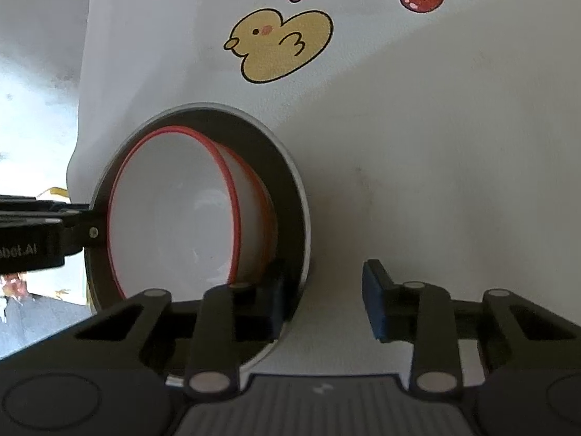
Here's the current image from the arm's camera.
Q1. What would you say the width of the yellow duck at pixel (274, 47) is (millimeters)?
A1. around 59 millimeters

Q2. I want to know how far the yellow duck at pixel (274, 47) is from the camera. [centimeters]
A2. around 23.1 centimeters

